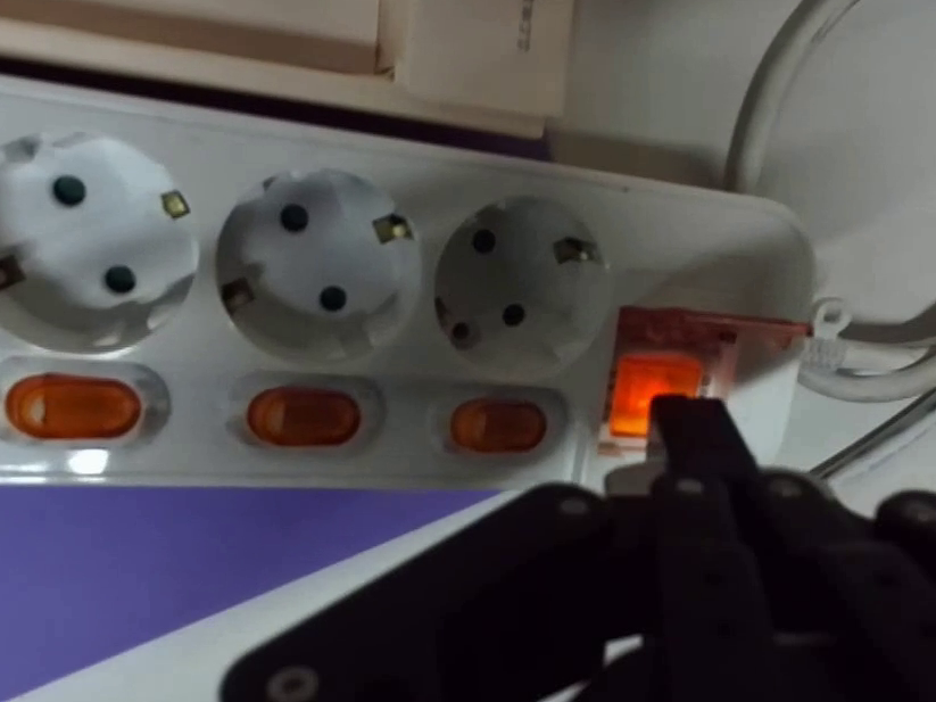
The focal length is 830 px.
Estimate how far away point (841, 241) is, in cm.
25.4
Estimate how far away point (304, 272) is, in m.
0.180
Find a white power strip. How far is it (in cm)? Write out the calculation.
Position in the image: (670, 245)
Opposite edges: (307, 485), (312, 128)
Size in the image = √((312 - 307)² + (485 - 128)²) = 357 px
Physical size ≈ 7.3 cm
Depth = focal length × physical size / size in the image = 830 × 7.3 / 357 = 17.0 cm
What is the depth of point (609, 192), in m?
0.179
